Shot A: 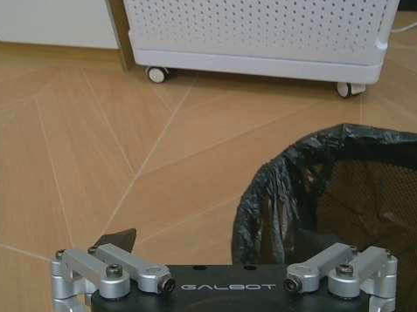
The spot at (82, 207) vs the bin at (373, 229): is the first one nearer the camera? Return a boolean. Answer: false
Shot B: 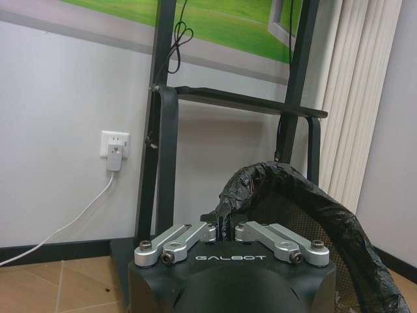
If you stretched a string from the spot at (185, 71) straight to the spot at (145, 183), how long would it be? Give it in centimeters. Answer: 40.5
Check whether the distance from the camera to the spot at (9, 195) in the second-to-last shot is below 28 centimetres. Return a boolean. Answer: false
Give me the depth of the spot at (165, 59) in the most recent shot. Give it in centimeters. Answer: 70.5
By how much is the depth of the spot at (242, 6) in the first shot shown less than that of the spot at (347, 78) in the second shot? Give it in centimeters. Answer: 32.5
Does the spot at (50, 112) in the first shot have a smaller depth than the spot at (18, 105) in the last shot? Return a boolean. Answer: false
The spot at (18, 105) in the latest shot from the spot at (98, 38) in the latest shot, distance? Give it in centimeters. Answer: 29.3
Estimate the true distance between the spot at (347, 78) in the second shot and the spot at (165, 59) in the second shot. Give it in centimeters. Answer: 73.5
